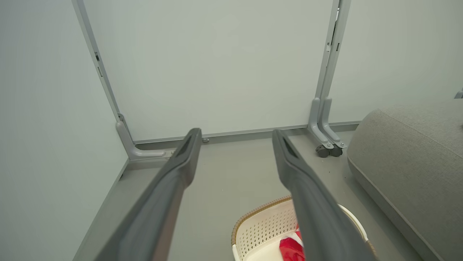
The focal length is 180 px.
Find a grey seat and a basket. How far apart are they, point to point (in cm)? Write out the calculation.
Grey seat: at (406, 149), depth ≈ 46.4 cm
Basket: at (266, 225), depth ≈ 49.9 cm
Difference in the image plane ≈ 43.6 cm
Depth difference = 49.9 - 46.4 = 3.5 cm
Total distance = √(difference in the image plane² + depth difference²) = √(43.6² + 3.5²) = 43.7 cm
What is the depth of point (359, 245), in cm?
5.1
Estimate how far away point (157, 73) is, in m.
0.739
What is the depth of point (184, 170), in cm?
8.0
